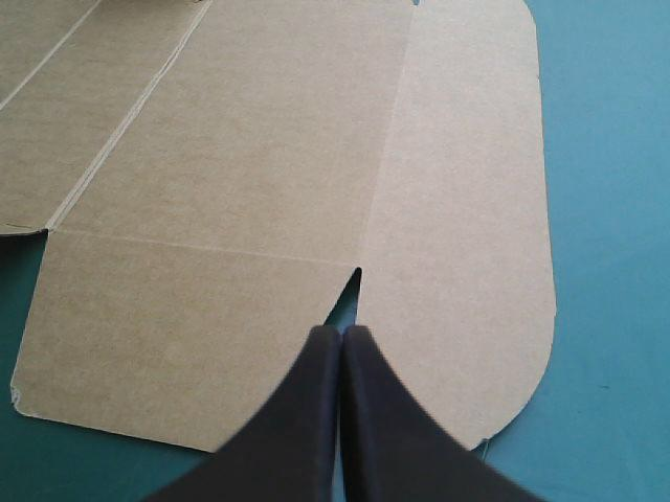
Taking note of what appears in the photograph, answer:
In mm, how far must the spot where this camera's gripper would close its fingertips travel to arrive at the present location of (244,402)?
131

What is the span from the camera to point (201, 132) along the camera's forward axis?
0.352 meters

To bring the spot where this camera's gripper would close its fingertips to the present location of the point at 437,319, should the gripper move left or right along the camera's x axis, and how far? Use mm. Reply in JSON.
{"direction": "right", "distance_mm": 51}

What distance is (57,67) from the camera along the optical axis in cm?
40.0

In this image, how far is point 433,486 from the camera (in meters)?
0.062

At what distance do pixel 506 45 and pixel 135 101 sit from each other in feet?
0.936

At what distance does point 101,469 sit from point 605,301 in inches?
9.88

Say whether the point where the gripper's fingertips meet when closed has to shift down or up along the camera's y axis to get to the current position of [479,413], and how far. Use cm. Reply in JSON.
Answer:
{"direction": "down", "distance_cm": 5.2}

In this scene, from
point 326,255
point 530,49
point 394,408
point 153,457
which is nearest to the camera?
point 394,408

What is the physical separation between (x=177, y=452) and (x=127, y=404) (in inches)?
1.32

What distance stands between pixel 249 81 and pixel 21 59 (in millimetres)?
183

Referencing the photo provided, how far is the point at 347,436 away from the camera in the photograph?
95mm

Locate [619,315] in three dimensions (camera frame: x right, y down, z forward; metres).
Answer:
(0.144, 0.045, 0.263)

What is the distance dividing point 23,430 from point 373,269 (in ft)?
0.589

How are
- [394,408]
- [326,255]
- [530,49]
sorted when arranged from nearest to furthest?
[394,408]
[326,255]
[530,49]

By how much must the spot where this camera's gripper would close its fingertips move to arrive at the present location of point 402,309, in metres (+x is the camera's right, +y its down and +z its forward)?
(0.034, 0.010, 0.144)

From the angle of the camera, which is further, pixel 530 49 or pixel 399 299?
pixel 530 49

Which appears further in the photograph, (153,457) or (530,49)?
(530,49)

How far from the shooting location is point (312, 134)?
0.350 metres

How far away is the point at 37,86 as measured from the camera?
38.6 centimetres

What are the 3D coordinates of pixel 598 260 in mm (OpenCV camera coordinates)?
(144, 19, 283)

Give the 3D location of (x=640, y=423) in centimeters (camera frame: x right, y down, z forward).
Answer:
(13.5, 8.7, 23.0)

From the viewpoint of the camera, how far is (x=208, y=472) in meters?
0.064

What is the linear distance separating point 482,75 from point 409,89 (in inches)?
2.24

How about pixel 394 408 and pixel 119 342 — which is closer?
pixel 394 408

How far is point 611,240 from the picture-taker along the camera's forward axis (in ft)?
0.956

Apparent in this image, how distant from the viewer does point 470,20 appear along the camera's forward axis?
0.434 meters
